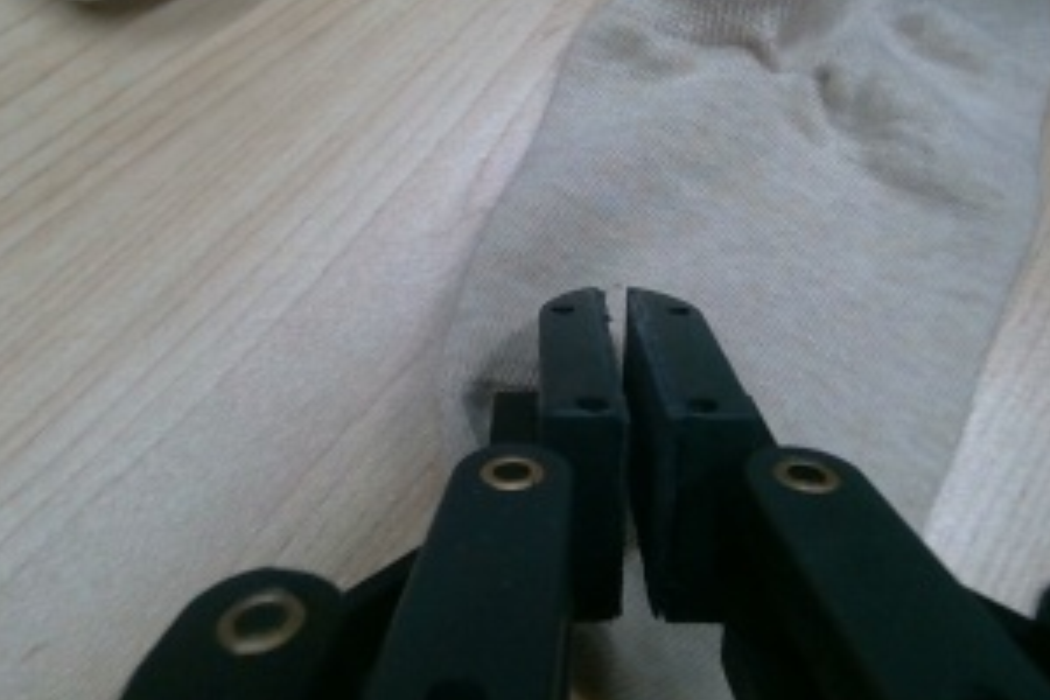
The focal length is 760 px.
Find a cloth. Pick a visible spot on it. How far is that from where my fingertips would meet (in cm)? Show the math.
Where the fingertips would meet: pixel (604, 362), depth ≈ 11.4 cm
Cloth: pixel (778, 169), depth ≈ 12.7 cm
Forward = object depth - fingertip depth = 12.7 - 11.4 = 1.3 cm
Right of the fingertips ≈ 3.0 cm
Down from the fingertips ≈ -3.1 cm
Distance = √(forward² + right² + down²) = √(1.3² + 3.0² + (-3.1)²) = 4.5 cm
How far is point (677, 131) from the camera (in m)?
0.125
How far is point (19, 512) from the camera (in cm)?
10.4
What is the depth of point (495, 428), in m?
0.086
